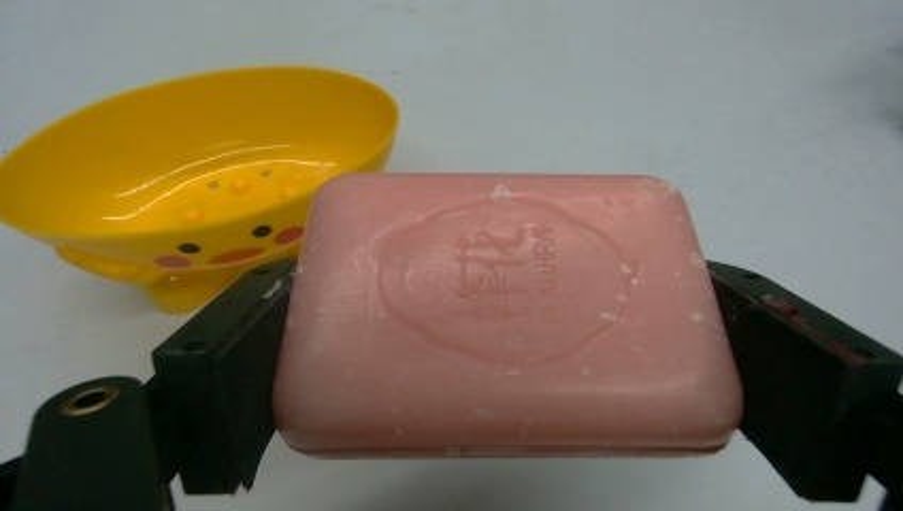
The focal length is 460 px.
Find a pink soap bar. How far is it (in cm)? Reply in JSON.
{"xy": [505, 328], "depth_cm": 7.4}
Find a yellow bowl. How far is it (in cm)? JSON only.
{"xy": [160, 186], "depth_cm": 17.3}
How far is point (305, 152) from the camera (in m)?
0.19
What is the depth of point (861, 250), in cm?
20.1
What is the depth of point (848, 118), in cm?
25.3
